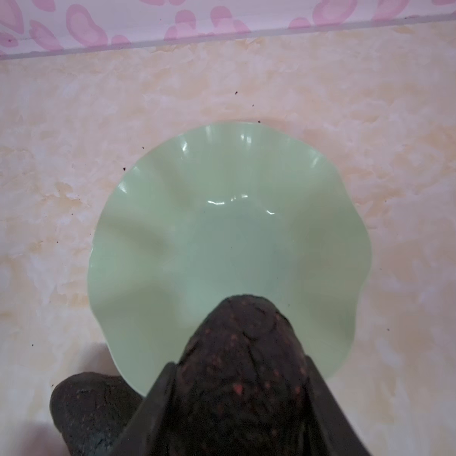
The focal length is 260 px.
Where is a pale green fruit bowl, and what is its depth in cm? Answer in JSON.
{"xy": [229, 214], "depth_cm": 27.2}
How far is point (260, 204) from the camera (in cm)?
26.7
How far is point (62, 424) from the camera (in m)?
0.193
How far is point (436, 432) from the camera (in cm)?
20.1
